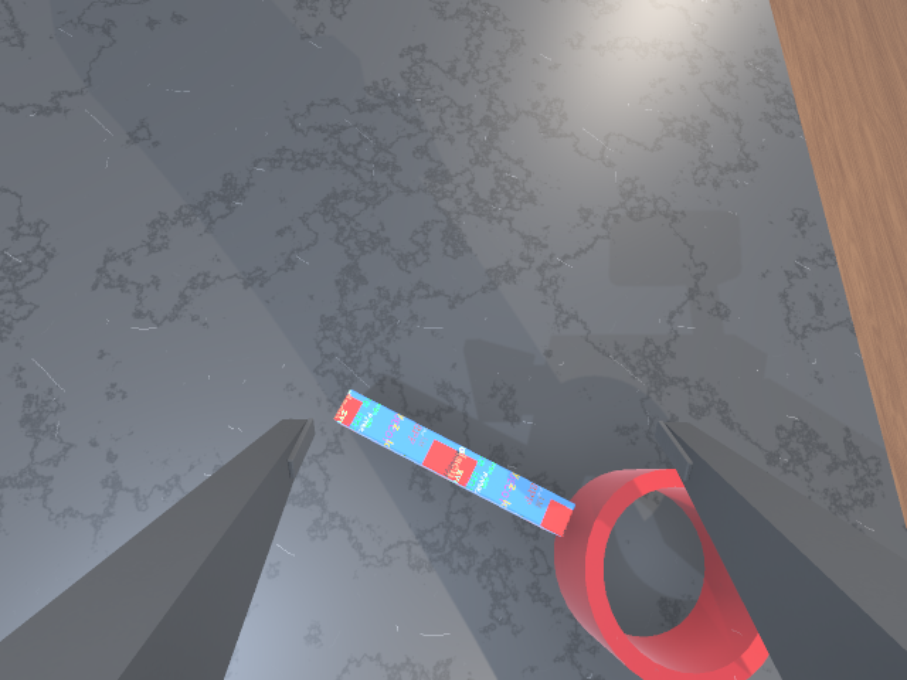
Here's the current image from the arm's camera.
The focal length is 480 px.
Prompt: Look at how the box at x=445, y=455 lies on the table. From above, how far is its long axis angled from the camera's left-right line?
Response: 26°

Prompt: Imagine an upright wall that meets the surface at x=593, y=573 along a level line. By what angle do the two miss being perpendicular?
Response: 2°

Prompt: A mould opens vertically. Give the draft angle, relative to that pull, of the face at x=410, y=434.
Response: 90°

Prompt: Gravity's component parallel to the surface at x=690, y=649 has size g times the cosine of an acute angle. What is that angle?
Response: 0°

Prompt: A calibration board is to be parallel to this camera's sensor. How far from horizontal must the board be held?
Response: 16°

